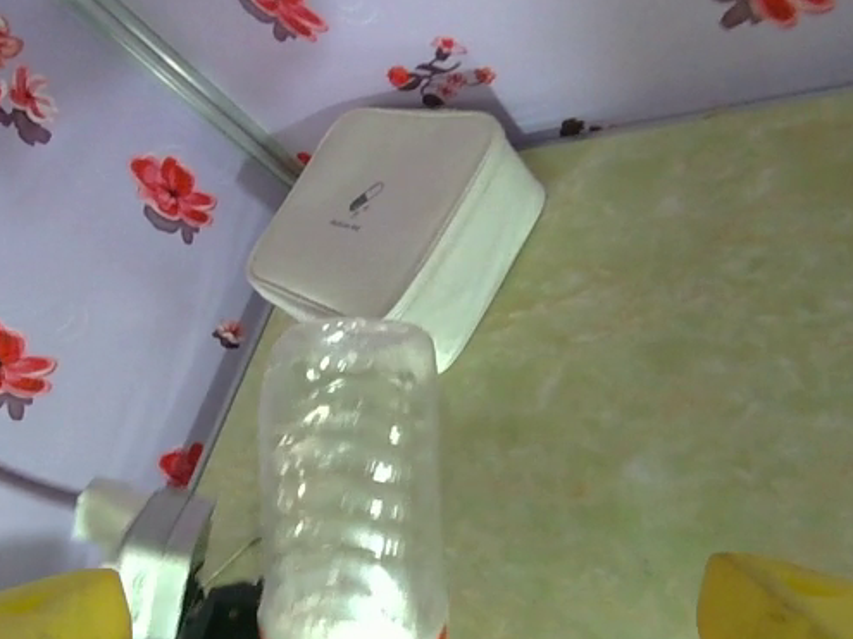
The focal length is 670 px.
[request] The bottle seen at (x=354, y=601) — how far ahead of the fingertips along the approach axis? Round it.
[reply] about 9 centimeters
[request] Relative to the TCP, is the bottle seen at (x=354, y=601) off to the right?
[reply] no
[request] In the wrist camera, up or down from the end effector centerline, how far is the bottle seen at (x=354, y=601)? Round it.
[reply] down 10 centimeters
